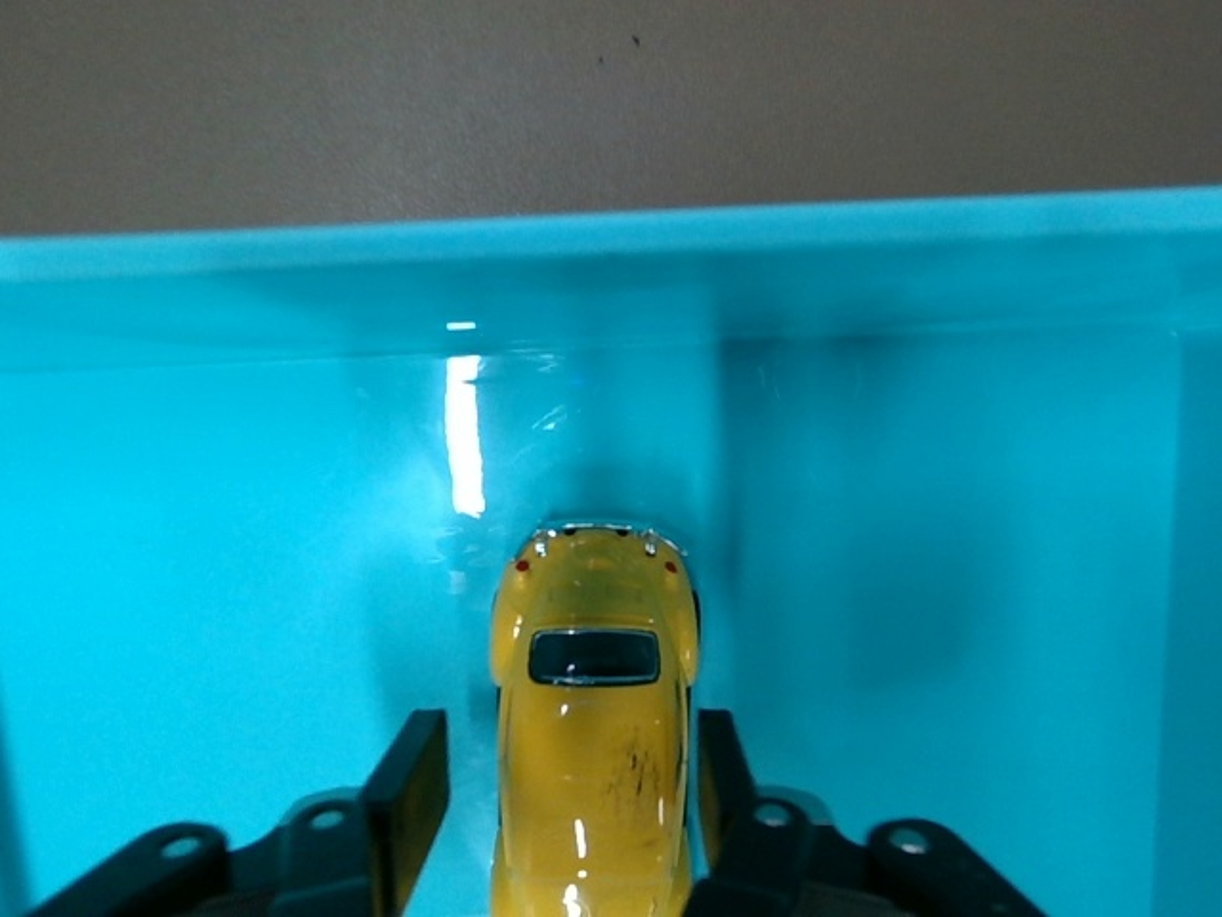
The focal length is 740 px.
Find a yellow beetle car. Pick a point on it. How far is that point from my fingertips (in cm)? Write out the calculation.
Where the fingertips would meet: at (570, 746), depth: about 16.4 cm
Yellow beetle car: at (592, 734), depth: about 13.8 cm
Ahead = object depth - fingertip depth = 13.8 - 16.4 = -2.6 cm
Right of the fingertips: about 0.6 cm
Down from the fingertips: about -1.2 cm
Straight-line distance = sqrt(ahead^2 + right^2 + down^2) = sqrt((-2.6)^2 + 0.6^2 + (-1.2)^2) = 2.9 cm
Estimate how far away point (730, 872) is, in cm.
9.6
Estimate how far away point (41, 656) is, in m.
0.179
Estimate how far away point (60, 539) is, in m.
0.176
